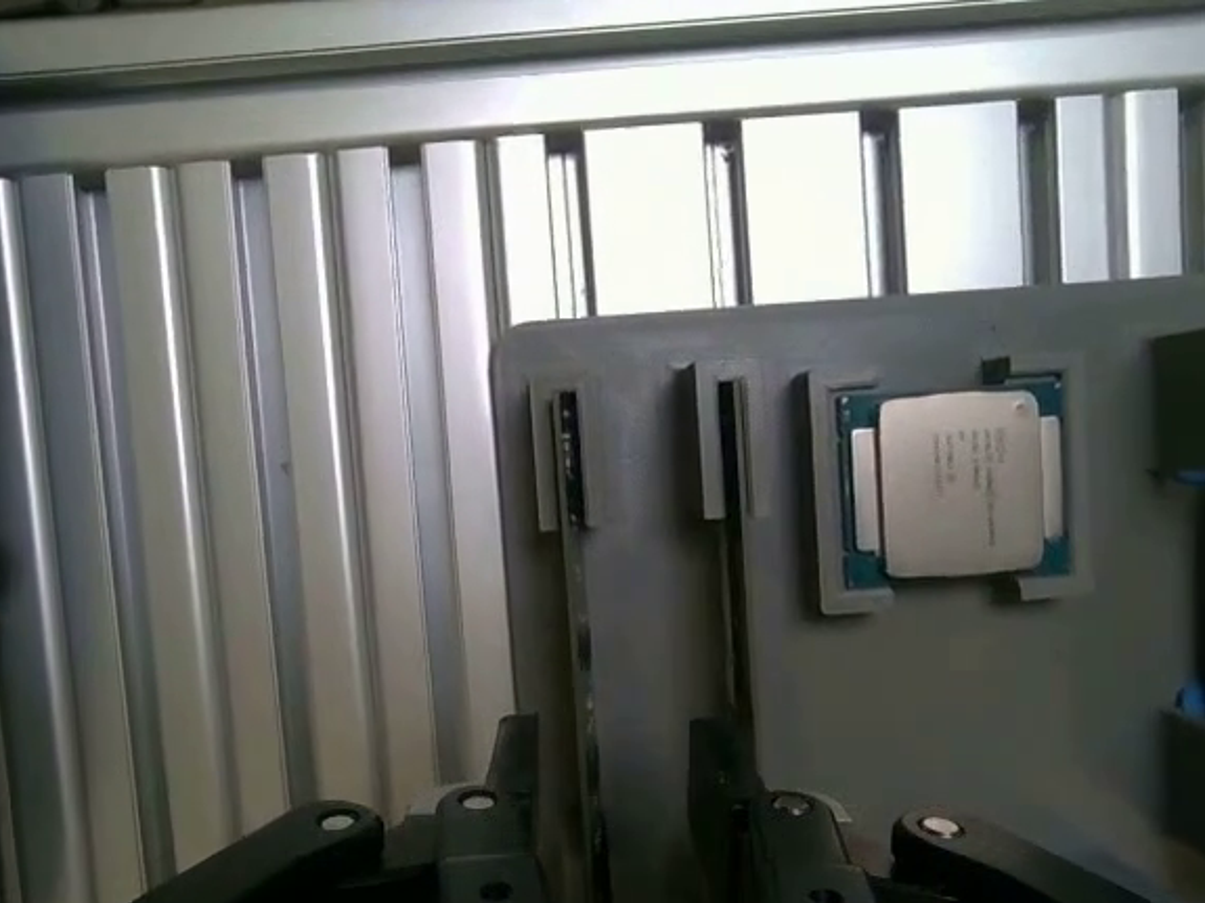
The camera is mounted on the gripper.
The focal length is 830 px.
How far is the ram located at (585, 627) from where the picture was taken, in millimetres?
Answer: 203 mm.
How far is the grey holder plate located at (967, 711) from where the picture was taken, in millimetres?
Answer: 205 mm.
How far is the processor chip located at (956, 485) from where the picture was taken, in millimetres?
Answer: 188 mm.
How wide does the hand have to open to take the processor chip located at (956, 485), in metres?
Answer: About 0.037 m, judging by the image.
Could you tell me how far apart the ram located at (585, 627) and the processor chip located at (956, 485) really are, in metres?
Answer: Somewhere around 0.092 m.
